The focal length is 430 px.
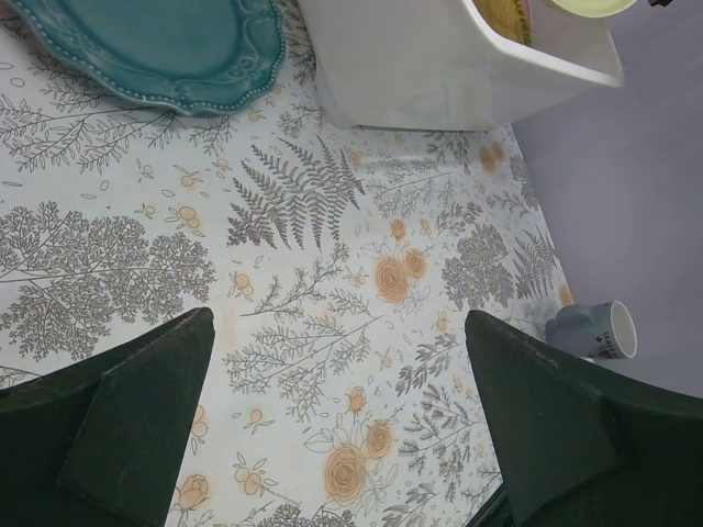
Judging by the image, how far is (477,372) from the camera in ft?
0.45

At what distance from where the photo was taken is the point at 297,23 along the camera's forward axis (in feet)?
1.35

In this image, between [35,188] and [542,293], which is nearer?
[35,188]

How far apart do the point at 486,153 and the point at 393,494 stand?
44.4cm

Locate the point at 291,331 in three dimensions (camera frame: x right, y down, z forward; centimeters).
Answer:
(-3.9, 4.8, 32.4)

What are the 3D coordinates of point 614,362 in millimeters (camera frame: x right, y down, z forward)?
(434, 152, 682)

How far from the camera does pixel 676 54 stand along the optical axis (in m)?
0.54

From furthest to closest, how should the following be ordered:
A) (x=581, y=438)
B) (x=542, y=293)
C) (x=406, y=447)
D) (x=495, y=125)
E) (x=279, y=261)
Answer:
(x=542, y=293) → (x=495, y=125) → (x=406, y=447) → (x=279, y=261) → (x=581, y=438)

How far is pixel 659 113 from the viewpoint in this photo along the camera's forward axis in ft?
1.84

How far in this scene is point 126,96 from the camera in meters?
0.27

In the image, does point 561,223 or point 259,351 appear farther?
point 561,223

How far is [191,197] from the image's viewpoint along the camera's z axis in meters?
0.30

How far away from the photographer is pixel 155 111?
0.30 meters

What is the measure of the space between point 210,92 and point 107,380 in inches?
10.60

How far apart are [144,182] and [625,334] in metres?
0.54

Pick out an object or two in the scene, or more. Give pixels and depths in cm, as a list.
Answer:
- teal scalloped plate (154, 49): 29.9 cm
- small grey mug (593, 329): 50.7 cm

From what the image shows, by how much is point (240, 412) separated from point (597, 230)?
23.57 inches

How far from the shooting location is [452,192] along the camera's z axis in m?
0.51
